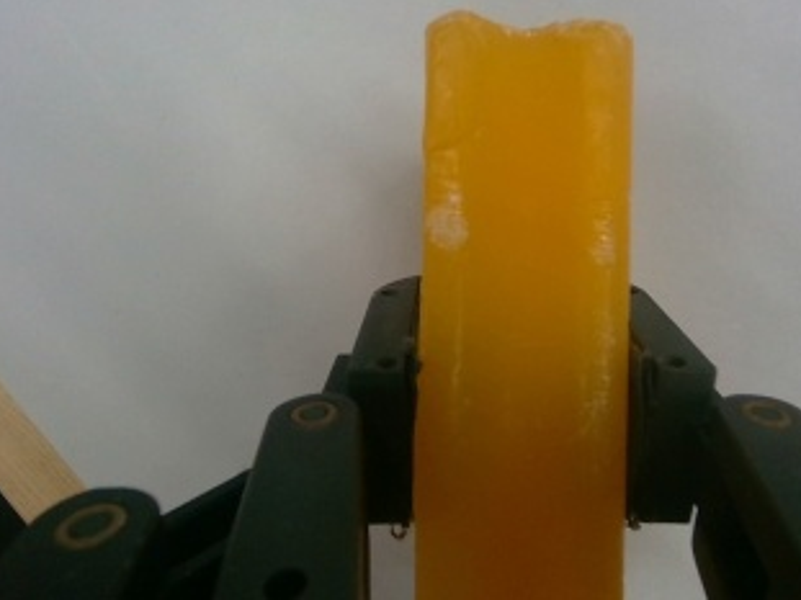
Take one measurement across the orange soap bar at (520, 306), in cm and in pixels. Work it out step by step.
Real span ≈ 3.0 cm
Edge pixels: (420, 305), (626, 309)
Span in pixels = √((626 − 420)² + (309 − 305)²) = 206 px
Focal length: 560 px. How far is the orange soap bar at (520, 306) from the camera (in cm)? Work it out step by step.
Distance = focal length × real span ÷ span in pixels = 560 × 3.0 ÷ 206 = 8.2 cm
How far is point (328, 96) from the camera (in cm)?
14.2
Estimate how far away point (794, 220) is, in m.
0.14
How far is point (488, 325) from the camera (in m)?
0.08
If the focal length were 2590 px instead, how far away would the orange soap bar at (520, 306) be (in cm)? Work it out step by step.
Distance = focal length × real span ÷ span in pixels = 2590 × 3.0 ÷ 206 = 37.7 cm
